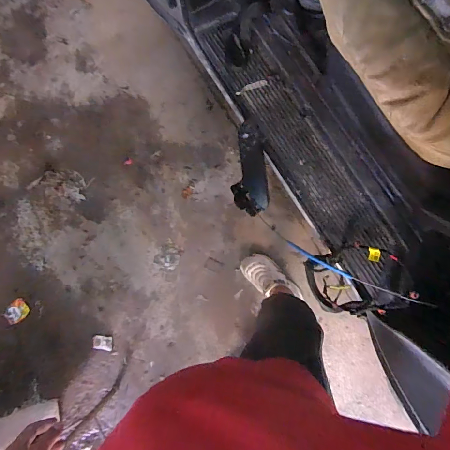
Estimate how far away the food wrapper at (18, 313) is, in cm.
150.4
